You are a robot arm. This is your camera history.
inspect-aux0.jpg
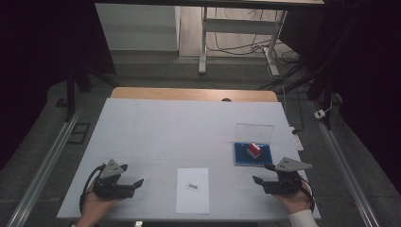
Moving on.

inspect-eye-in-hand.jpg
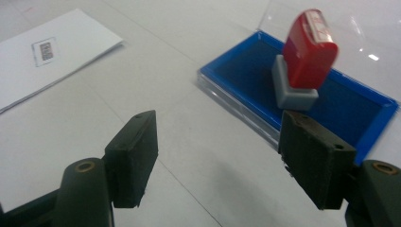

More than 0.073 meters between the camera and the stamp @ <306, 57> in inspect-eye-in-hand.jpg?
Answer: Yes.
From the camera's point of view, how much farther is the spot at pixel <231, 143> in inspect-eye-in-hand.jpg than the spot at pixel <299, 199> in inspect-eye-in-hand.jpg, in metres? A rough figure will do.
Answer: 0.02
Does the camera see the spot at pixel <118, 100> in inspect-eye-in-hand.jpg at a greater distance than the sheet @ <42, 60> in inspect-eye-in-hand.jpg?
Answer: No.
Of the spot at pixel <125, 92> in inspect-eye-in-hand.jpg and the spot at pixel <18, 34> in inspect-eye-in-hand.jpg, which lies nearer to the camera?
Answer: spot at pixel <125, 92> in inspect-eye-in-hand.jpg
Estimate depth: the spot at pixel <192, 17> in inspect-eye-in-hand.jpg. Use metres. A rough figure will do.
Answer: 0.26
